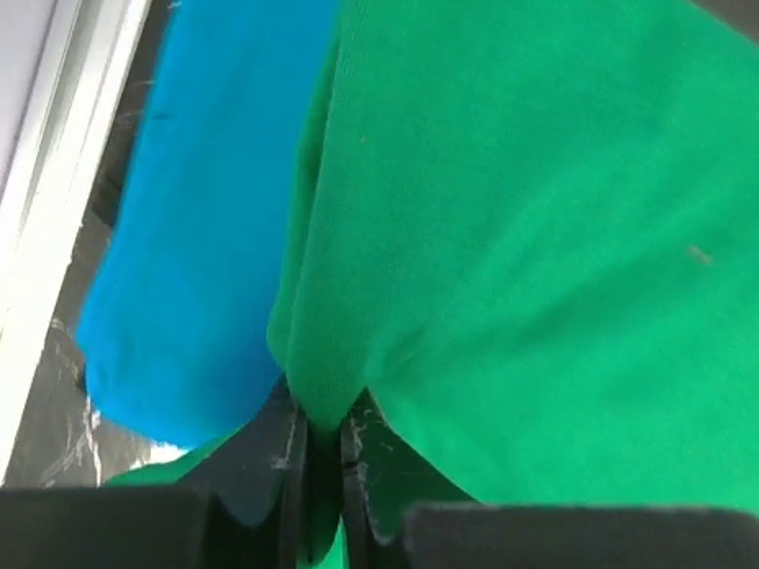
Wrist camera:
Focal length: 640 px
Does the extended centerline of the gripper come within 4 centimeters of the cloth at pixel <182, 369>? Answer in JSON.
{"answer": false}
